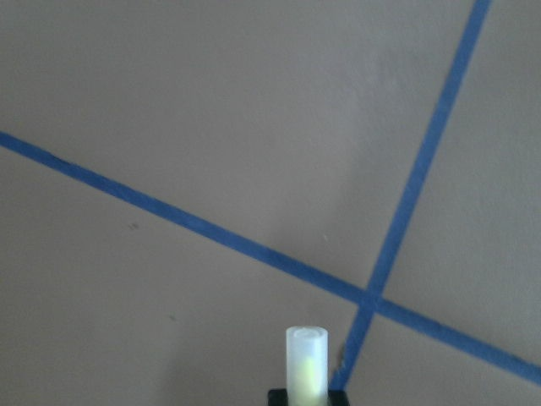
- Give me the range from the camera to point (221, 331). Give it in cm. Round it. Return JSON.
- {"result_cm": 25}
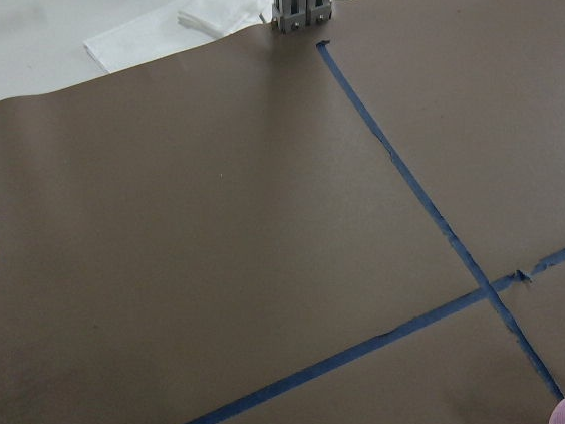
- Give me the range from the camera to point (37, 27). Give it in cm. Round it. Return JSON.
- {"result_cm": 75}
